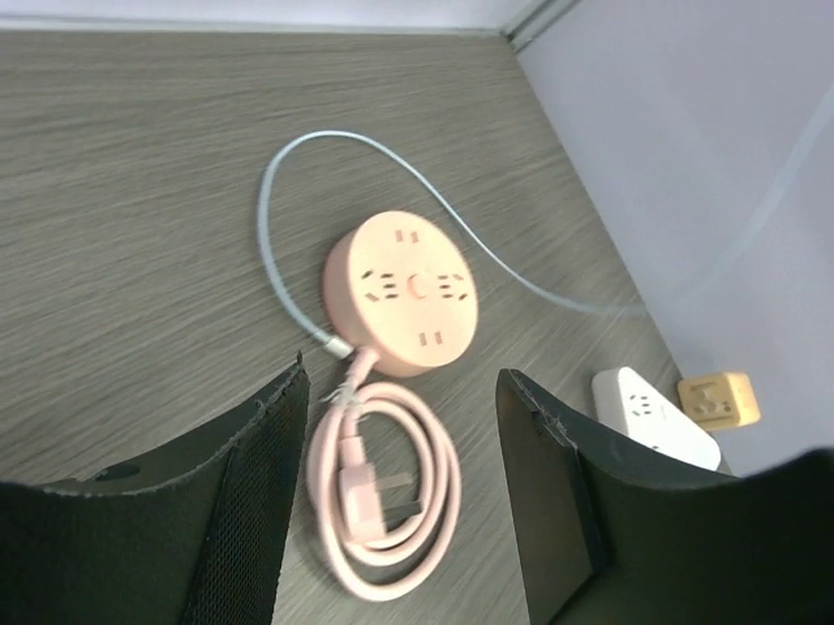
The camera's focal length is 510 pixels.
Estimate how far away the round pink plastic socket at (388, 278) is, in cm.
30.2
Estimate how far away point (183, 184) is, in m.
0.266
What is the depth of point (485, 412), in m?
0.357
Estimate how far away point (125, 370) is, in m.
0.222
